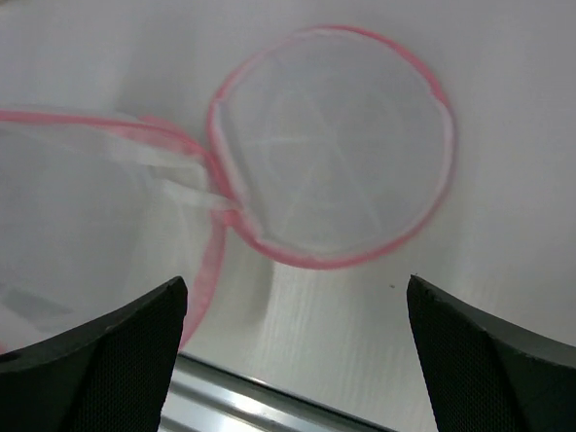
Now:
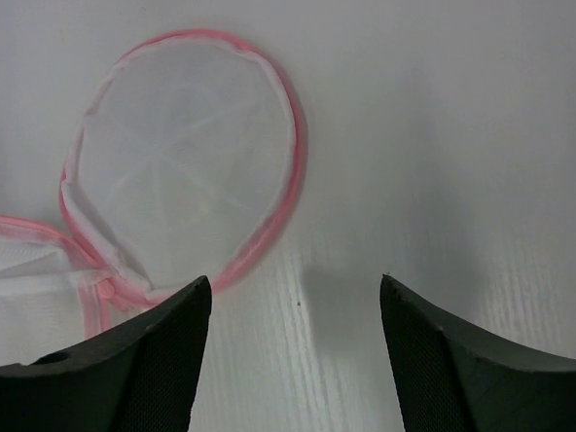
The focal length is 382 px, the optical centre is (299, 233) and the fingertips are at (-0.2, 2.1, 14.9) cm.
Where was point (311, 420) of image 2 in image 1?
[366, 385]
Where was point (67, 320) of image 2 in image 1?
[197, 232]
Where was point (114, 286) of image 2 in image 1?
[236, 218]
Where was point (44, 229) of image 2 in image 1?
[193, 141]
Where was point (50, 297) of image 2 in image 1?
[187, 207]
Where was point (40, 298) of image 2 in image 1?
[180, 204]
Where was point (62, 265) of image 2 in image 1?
[202, 183]
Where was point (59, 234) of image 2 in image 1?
[201, 147]
